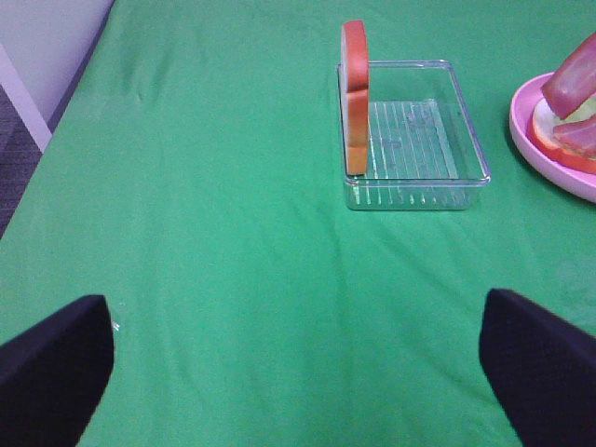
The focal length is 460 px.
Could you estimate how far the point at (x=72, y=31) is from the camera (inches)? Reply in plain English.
From the viewpoint of this photo, the point at (x=72, y=31) is 24 in away.

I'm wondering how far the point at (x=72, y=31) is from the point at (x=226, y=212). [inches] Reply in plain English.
From the point at (x=226, y=212) to the point at (x=72, y=31) it is 15 in.

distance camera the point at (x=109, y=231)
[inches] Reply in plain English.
Judging by eye, the point at (x=109, y=231) is 18 in from the camera.

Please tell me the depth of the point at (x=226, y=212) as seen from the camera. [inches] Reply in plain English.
The point at (x=226, y=212) appears at a camera distance of 18 in.

